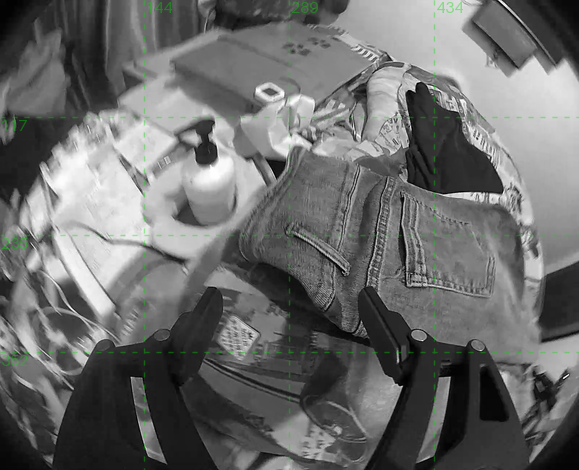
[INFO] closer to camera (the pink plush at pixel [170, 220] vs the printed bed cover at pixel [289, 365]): the printed bed cover
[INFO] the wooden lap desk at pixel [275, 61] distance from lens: 15 in
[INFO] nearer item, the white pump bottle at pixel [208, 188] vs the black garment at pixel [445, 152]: the white pump bottle
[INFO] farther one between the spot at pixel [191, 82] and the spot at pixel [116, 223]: the spot at pixel [191, 82]
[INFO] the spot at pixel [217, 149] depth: 10 in
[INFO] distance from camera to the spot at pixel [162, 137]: 14 in
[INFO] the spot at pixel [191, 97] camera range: 15 in
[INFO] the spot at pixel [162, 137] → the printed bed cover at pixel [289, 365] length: 17 in
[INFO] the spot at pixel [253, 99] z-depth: 13 in
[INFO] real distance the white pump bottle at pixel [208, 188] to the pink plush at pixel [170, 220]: 4 in
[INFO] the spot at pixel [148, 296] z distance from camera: 11 in
